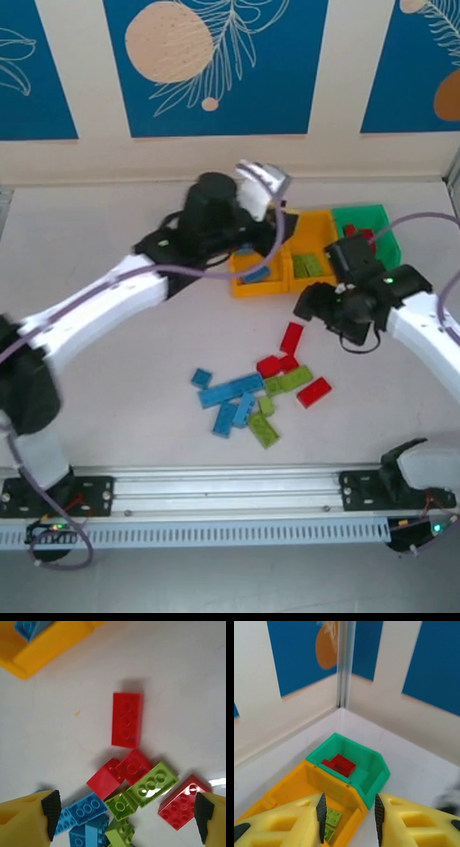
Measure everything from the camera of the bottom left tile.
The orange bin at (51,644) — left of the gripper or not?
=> yes
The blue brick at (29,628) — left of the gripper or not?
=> yes
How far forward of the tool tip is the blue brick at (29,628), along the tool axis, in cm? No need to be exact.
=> 19
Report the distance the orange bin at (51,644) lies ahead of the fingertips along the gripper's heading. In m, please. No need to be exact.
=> 0.16
